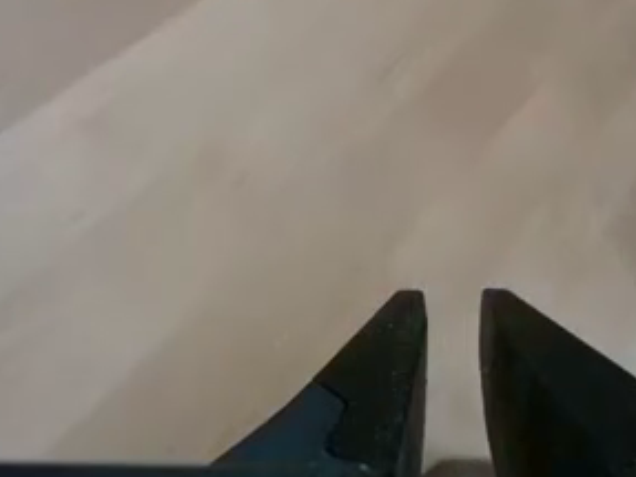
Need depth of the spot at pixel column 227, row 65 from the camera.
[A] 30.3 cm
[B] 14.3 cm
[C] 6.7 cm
[A] 30.3 cm
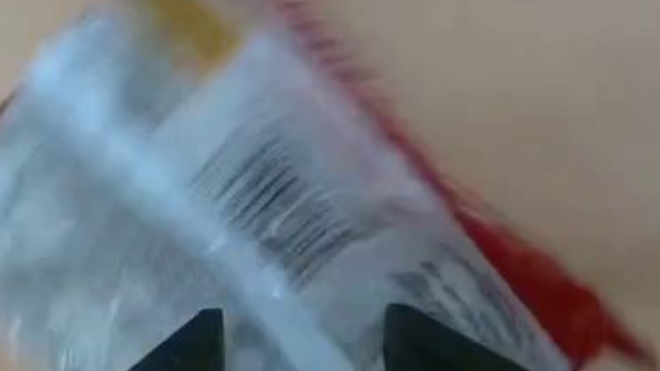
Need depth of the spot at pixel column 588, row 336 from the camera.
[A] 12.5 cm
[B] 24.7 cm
[A] 12.5 cm
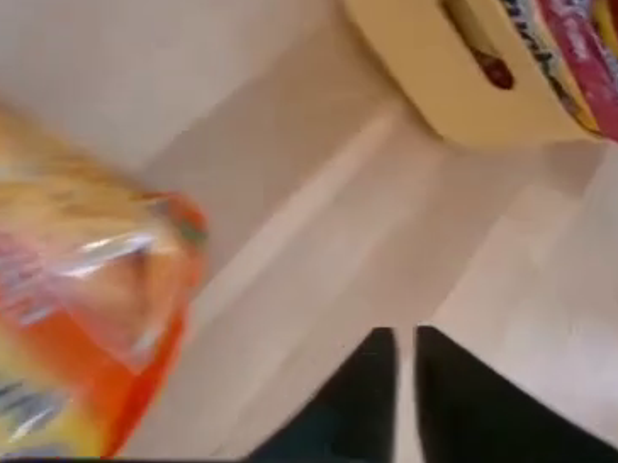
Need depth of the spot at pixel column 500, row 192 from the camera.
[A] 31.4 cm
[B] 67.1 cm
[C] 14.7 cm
[A] 31.4 cm
